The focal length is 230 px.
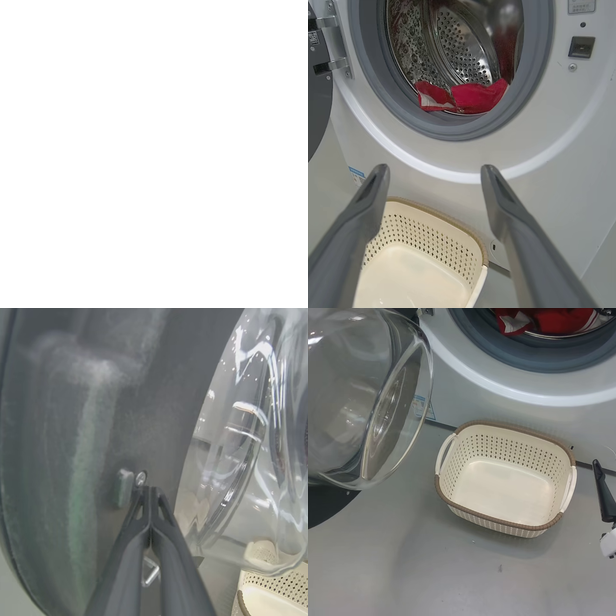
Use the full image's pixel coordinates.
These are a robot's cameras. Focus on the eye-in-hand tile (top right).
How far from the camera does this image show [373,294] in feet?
1.412

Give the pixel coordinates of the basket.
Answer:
(426,225)

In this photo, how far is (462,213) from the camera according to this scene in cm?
44.5

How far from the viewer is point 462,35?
0.685 metres

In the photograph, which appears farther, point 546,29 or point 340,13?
point 340,13

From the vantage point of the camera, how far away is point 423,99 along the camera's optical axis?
449 millimetres

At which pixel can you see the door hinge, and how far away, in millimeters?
(330,46), 394 millimeters

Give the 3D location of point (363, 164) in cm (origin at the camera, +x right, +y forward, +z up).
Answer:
(-23.4, 52.7, -2.3)

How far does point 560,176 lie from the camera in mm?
325

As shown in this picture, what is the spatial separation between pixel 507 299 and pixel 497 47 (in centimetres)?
59.8

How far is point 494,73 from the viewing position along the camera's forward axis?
0.683m

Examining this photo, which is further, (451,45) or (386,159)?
(451,45)

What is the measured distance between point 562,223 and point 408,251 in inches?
12.98

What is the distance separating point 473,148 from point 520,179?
0.281 feet

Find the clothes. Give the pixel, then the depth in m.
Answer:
(463, 95), 0.431 m

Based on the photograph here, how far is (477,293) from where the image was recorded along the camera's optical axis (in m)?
0.338

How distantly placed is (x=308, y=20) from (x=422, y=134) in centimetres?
25.7

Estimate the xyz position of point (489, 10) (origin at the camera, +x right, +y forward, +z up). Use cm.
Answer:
(6.5, 62.2, 36.1)

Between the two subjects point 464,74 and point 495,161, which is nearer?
point 495,161

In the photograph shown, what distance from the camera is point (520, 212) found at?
86 mm
